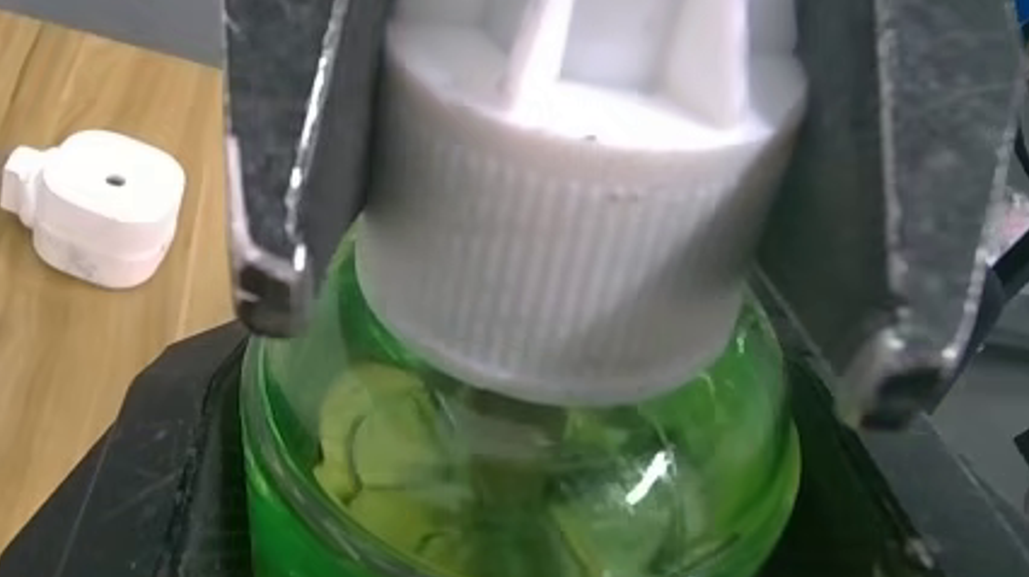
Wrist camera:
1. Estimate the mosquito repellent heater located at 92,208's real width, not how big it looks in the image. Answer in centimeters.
Maybe 7.9 centimetres.
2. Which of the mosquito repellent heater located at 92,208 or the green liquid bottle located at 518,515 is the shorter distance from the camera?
The nearer one is the green liquid bottle.
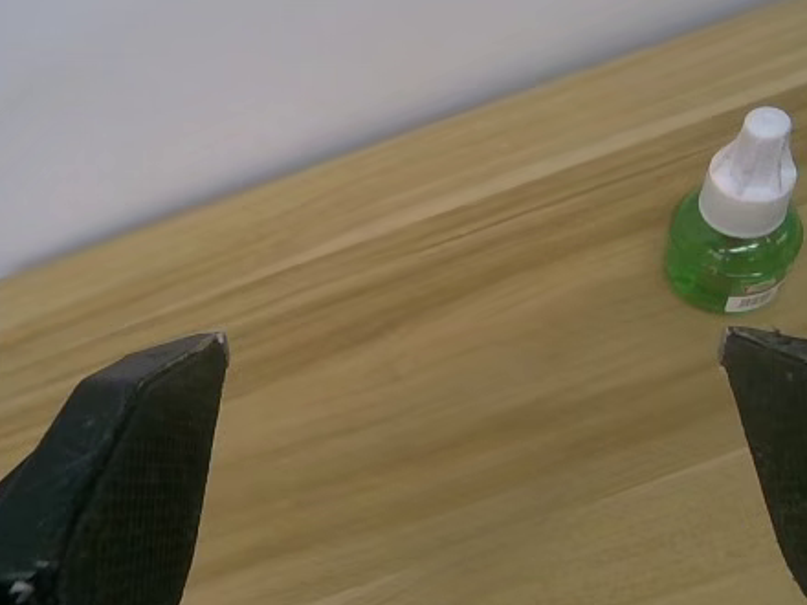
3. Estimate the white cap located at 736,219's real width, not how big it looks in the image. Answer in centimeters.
Maybe 2.7 centimetres.
